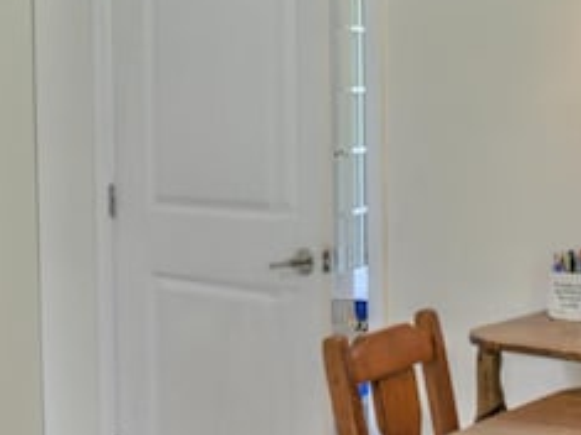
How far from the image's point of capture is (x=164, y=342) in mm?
3579

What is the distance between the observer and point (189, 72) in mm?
3452

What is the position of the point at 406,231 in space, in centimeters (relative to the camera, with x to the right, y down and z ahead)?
(28, 3, 303)

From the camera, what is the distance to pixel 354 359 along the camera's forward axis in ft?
7.22

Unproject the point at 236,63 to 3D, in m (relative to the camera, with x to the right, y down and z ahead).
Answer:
(-0.14, -0.41, 3.33)

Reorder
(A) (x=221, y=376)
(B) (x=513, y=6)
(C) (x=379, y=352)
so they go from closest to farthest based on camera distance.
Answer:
(C) (x=379, y=352) → (B) (x=513, y=6) → (A) (x=221, y=376)

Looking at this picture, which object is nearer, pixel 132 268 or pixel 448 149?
pixel 448 149

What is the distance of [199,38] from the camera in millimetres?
3416

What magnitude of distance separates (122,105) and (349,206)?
0.81 m

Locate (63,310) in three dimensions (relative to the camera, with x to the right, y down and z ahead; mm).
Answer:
(-693, 282, 3893)

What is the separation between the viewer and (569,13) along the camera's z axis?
8.91ft

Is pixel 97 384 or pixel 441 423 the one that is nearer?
pixel 441 423

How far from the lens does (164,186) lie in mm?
3556

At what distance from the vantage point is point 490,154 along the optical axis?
2869 mm

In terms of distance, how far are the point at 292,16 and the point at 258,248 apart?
0.61 metres

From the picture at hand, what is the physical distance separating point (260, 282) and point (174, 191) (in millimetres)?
423

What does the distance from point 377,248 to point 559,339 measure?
0.72m

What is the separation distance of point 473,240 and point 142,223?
3.65 feet

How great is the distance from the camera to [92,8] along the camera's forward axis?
3714 mm

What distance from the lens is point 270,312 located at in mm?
3263

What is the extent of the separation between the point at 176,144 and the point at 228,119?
0.22 meters

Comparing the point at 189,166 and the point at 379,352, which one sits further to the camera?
the point at 189,166

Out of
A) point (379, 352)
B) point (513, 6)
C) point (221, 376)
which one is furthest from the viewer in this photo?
point (221, 376)
